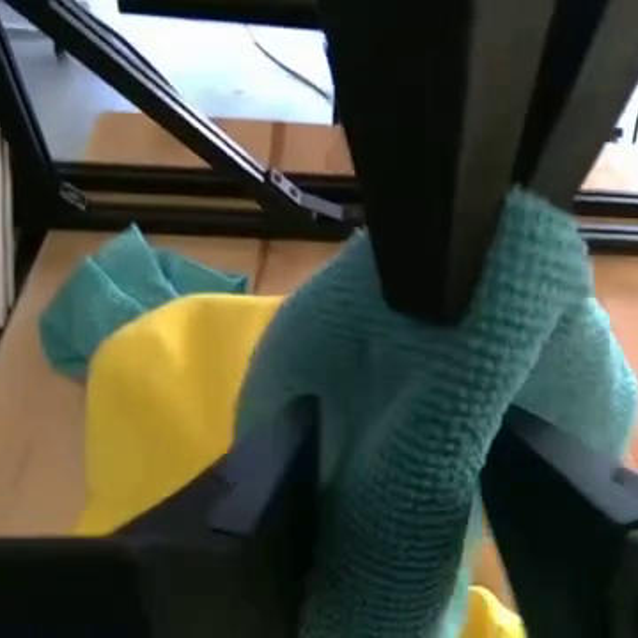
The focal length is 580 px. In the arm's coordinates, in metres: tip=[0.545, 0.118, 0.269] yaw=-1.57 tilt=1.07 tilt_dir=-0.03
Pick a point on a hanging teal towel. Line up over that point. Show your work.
Hanging teal towel: at (484, 390)
Spot straight below the gripper: (406, 417)
Offset right in the image ≈ 0.005 m
Offset up in the image ≈ -0.016 m (as if seen from straight overhead; perspective puts the point's pixel above the landing spot)
Image right, in the arm's axes = (cos(yaw), sin(yaw)) = (cos(-1.57), sin(-1.57)) = (0.001, -1.000)
Image up, in the arm's axes = (-sin(yaw), cos(yaw)) = (1.000, 0.001)
Move = offset right * image right + offset up * image up = 0.005 * (0.001, -1.000) + (-0.016) * (1.000, 0.001) = (-0.016, -0.005) m
Goal = tip + move = (0.545, 0.118) + (-0.016, -0.005) = (0.529, 0.113) m
Length of the move = sqrt((-0.016)^2 + (-0.005)^2) = 0.017 m
Lined up to begin with (within 0.02 m)? 0.017 < 0.02, so yes
